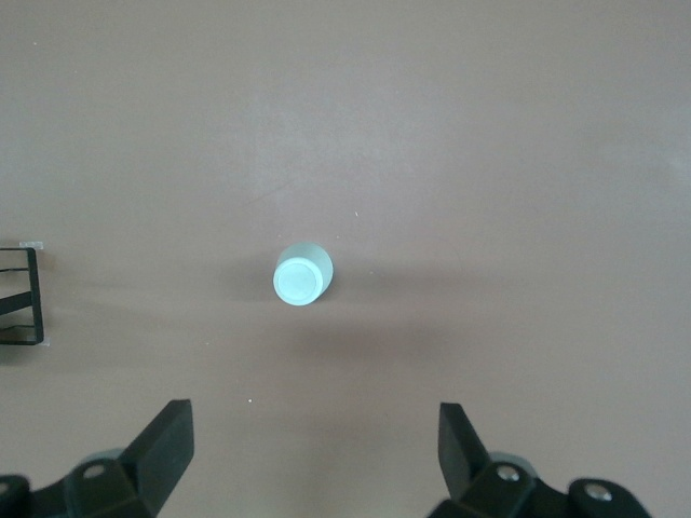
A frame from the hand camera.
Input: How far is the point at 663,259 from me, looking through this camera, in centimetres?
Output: The point at 663,259 sits about 55.9 centimetres away.
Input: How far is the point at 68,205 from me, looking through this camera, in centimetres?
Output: The point at 68,205 sits about 54.3 centimetres away.
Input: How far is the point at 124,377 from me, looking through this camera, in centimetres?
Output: The point at 124,377 sits about 57.8 centimetres away.
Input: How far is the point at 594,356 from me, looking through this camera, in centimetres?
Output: The point at 594,356 sits about 57.9 centimetres away.
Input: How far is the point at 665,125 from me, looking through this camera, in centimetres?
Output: The point at 665,125 sits about 53.3 centimetres away.
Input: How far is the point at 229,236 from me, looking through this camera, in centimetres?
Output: The point at 229,236 sits about 55.1 centimetres away.
